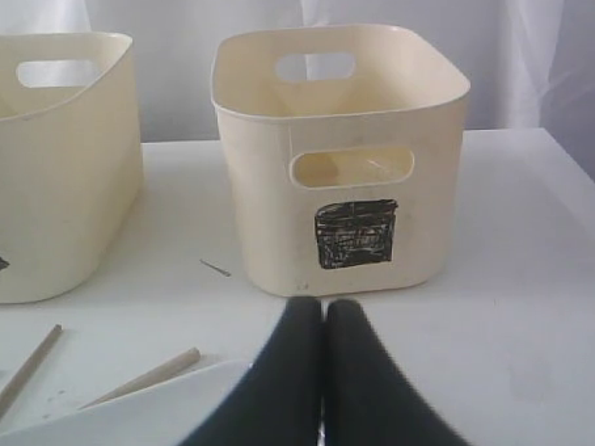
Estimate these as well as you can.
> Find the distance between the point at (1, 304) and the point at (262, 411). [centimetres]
45.3 cm.
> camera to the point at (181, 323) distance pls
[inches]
17.8 in.
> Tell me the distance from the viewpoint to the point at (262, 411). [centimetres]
8.0 cm.
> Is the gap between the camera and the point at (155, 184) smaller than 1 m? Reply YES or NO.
YES.
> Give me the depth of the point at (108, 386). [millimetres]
406 mm.
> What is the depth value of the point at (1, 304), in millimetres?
482 mm.
